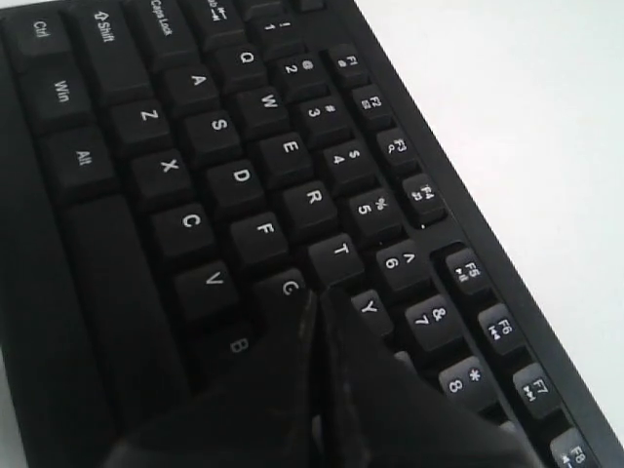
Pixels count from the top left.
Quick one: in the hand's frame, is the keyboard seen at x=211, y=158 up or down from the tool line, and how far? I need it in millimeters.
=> Up: 38 millimeters
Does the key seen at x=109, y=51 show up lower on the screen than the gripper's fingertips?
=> No
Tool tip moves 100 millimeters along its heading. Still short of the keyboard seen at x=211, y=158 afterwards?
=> No
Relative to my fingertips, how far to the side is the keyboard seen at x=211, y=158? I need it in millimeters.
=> Left: 32 millimeters
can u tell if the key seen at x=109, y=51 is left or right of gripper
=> Left
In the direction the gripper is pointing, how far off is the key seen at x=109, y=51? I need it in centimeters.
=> About 6.3 centimeters
